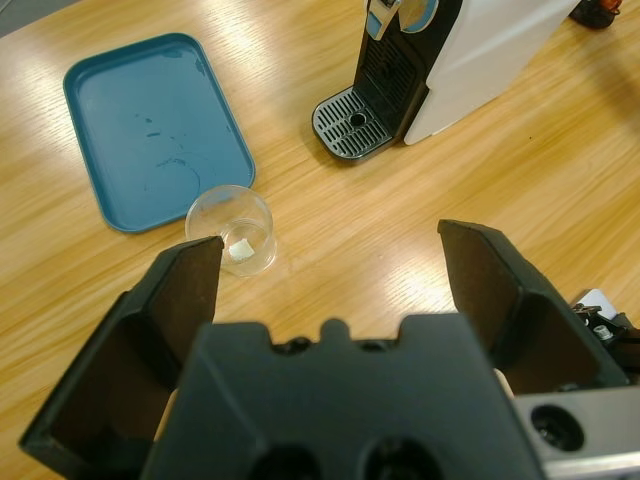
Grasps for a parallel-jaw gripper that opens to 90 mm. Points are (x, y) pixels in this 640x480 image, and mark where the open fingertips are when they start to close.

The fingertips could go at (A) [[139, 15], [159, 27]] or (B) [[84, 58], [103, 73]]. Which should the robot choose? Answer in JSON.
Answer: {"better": "B", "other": "misses"}

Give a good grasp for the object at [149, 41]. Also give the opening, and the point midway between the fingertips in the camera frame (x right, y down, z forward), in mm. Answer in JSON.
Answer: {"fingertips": [[214, 110], [236, 103]], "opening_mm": 28, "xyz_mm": [-124, -188, 365]}

